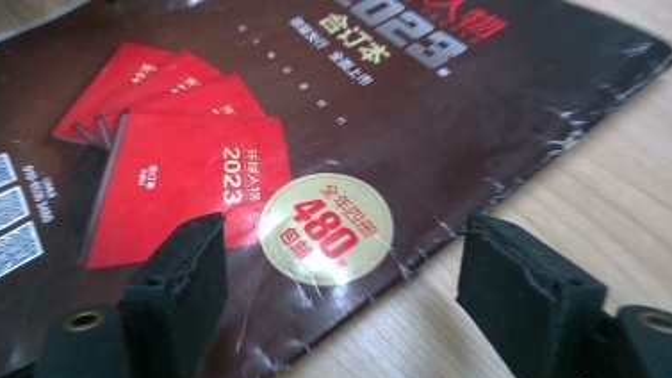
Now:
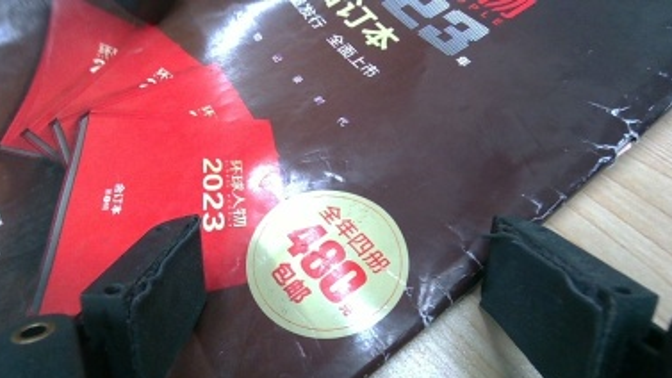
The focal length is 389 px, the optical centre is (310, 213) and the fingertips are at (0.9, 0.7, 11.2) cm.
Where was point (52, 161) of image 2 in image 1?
[97, 147]
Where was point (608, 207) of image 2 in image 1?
[556, 192]
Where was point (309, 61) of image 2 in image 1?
[313, 73]
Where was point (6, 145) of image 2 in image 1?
[58, 134]
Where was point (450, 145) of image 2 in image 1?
[425, 138]
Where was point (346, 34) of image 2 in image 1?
[345, 51]
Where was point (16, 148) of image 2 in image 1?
[67, 137]
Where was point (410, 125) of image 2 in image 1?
[397, 123]
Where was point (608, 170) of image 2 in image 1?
[556, 161]
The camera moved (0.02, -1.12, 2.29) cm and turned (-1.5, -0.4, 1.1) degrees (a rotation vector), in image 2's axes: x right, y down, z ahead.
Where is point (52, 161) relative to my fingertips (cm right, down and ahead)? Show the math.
Same point in image 1: (97, 147)
Lens distortion: small
Corrected for the turn = (97, 147) rotated by (1.5, 0.4, -1.1) degrees = (98, 141)
Shift in x = 98 − 52 = 46 px
Pixels from centre = 98 − 310 = -212 px
Depth = (focal length × move right − pixels from centre × move ahead) ÷ shift = (389 × 0.02 − (-212) × 2.29) ÷ 46 = (7.78 − (-485.48)) ÷ 46 = 493.26 ÷ 46 = 10.7 cm
Right of the camera = (x − centre x) × depth ÷ focal length = (52 − 310) × 10.7 ÷ 389 = -7.1 cm
Down from the camera = (y − centre y) × depth ÷ focal length = (161 − 213) × 10.7 ÷ 389 = -1.4 cm
From the fingertips = (right, down, depth) − fingertips = (-7.1, -1.4, 10.7) − (0.9, 0.7, 11.2) = (-8.0, -2.1, -0.5) cm
Between the fingers? no
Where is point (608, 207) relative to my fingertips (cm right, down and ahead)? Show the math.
Same point in image 1: (556, 192)
Lens distortion: small
Corrected for the turn = (556, 192) rotated by (1.5, 0.4, -1.1) degrees = (560, 177)
Shift in x = 560 − 608 = -48 px
Pixels from centre = 560 − 310 = 250 px
Depth = (focal length × move right − pixels from centre × move ahead) ÷ shift = (389 × 0.02 − 250 × 2.29) ÷ (-48) = (7.78 − 572.5) ÷ (-48) = -564.72 ÷ (-48) = 11.8 cm
Right of the camera ≈ 9.2 cm
Down from the camera ≈ -0.2 cm
From the fingertips = (right, down, depth) − fingertips = (9.2, -0.2, 11.8) − (0.9, 0.7, 11.2) = (8.3, -0.9, 0.6) cm
Between the fingers? no
